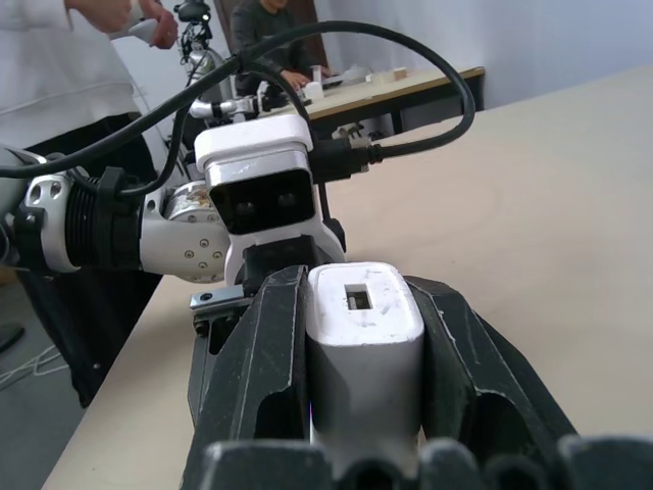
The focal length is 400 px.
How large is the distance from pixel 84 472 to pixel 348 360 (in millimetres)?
195

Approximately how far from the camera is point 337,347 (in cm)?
7.1

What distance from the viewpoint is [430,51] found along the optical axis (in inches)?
8.23

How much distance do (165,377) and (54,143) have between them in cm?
70.6

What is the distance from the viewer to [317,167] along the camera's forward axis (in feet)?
0.613

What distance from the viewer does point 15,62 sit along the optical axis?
0.704 meters

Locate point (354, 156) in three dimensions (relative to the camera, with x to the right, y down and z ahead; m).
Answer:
(0.015, -0.040, 0.187)

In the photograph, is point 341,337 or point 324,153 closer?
point 341,337

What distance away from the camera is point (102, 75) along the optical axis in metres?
0.834

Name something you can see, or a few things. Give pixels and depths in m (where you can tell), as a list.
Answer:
- small white rounded charger block [364, 347]: 0.071 m
- person [271, 30]

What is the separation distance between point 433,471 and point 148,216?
23.5 cm

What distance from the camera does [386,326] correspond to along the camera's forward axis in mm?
74

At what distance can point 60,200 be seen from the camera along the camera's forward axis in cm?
23.3

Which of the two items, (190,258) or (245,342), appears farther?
(190,258)

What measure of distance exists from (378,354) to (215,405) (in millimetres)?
29

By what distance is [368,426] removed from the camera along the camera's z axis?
7.7 centimetres

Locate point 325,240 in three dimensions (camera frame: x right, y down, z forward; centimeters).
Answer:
(0.2, -0.2, 20.2)

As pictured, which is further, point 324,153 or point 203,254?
point 203,254
